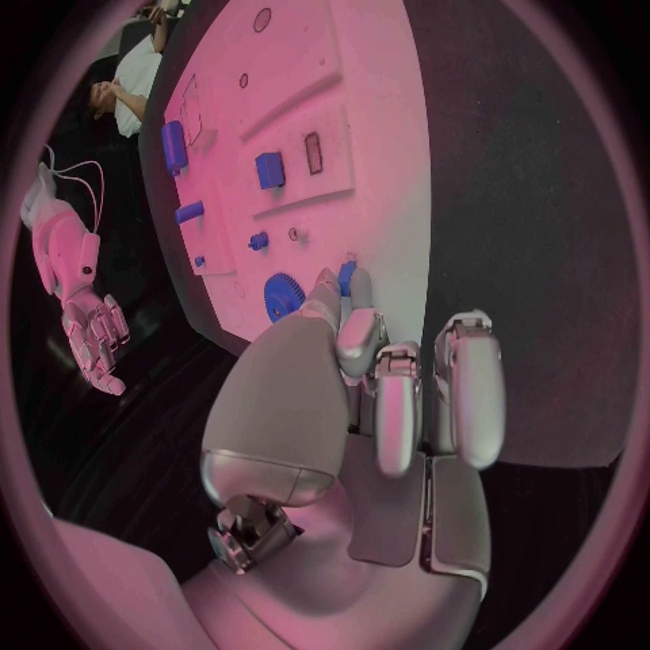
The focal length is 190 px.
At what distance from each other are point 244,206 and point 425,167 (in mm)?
178

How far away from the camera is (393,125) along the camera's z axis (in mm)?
85

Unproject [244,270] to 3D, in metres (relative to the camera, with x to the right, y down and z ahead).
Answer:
(-0.111, -0.059, 0.225)

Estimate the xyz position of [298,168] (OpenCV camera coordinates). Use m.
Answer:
(-0.023, -0.097, 0.122)

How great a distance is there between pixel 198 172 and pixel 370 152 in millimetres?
242

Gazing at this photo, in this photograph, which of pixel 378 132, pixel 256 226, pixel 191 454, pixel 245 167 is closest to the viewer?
pixel 378 132

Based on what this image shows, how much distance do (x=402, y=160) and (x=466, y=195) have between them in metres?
0.04

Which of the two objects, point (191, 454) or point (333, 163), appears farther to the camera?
point (191, 454)

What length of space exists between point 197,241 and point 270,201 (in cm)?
18.3

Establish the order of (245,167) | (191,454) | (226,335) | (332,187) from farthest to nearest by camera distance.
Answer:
(191,454), (226,335), (245,167), (332,187)

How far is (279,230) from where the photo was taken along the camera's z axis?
168mm

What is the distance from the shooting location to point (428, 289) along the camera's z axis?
124 mm

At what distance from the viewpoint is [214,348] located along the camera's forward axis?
89.5 cm

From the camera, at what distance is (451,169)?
0.270ft

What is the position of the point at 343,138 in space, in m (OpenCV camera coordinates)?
(0.010, -0.100, 0.099)

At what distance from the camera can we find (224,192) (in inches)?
7.11

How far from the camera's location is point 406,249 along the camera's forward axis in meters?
0.12

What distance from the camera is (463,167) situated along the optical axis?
0.08m

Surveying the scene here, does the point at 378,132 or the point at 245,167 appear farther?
the point at 245,167

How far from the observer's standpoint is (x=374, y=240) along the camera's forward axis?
5.04 inches

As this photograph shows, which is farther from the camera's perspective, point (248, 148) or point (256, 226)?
point (256, 226)

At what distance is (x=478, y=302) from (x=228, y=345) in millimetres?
447

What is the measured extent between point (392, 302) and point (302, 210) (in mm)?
97
